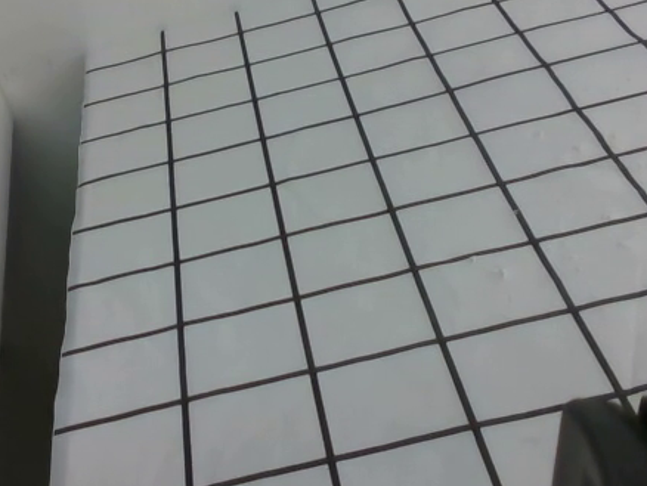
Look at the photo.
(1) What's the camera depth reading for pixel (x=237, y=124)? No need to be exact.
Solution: 0.30 m.
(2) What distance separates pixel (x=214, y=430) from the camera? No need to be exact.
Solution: 0.22 m.
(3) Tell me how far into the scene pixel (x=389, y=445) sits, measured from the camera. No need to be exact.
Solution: 0.21 m.
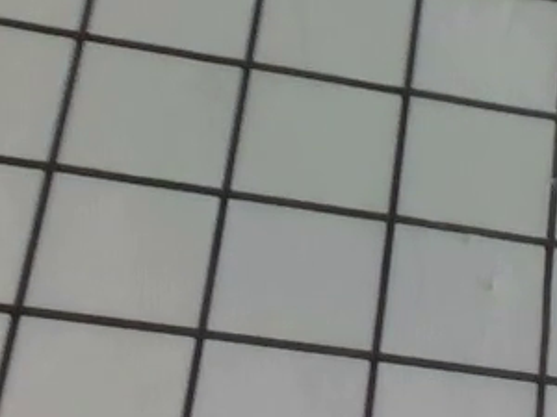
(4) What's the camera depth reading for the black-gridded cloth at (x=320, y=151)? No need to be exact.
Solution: 0.36 m.
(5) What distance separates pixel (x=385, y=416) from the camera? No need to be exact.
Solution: 0.34 m.
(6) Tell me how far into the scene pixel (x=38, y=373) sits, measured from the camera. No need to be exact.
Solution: 0.34 m.
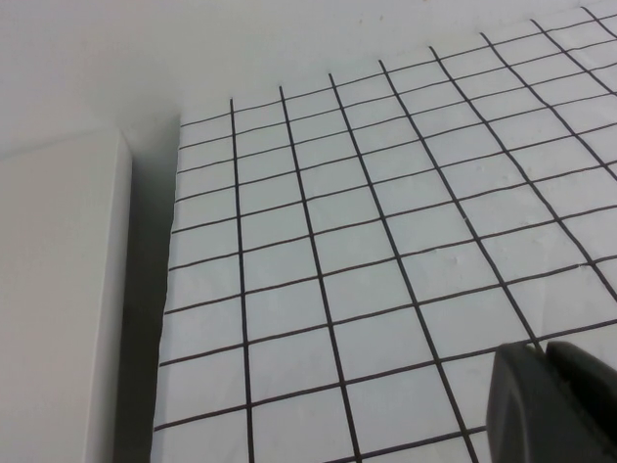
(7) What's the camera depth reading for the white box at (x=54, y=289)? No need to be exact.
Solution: 0.25 m.
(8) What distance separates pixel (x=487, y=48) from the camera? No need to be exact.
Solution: 0.33 m.
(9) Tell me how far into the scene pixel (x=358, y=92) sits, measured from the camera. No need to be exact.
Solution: 0.33 m.
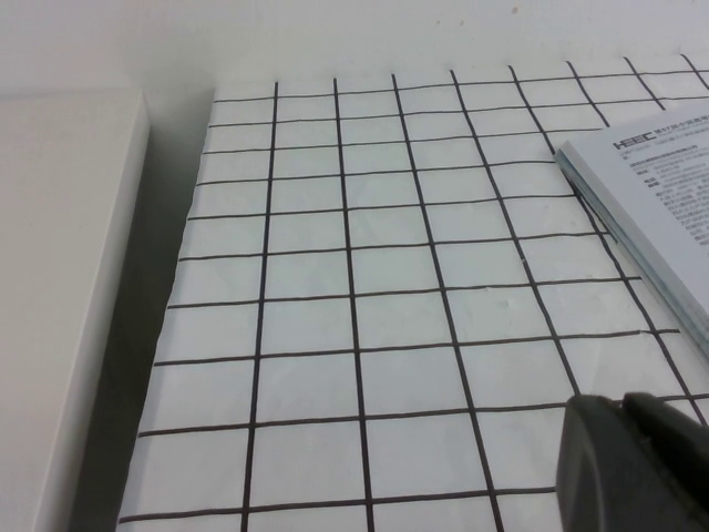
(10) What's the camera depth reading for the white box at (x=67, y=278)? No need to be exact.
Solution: 0.24 m.
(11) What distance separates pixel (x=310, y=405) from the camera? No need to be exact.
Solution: 0.21 m.
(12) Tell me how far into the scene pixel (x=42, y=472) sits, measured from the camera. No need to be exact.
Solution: 0.18 m.
